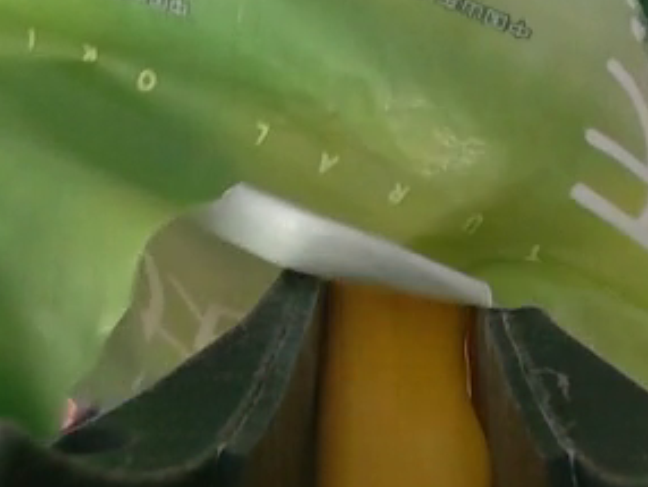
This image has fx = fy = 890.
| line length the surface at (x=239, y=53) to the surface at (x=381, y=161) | 2.9cm |
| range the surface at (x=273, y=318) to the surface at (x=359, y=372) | 1.4cm |
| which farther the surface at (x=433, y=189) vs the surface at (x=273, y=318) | the surface at (x=433, y=189) |
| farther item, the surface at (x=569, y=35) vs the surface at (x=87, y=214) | the surface at (x=569, y=35) |
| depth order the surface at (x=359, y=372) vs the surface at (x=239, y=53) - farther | the surface at (x=239, y=53) |
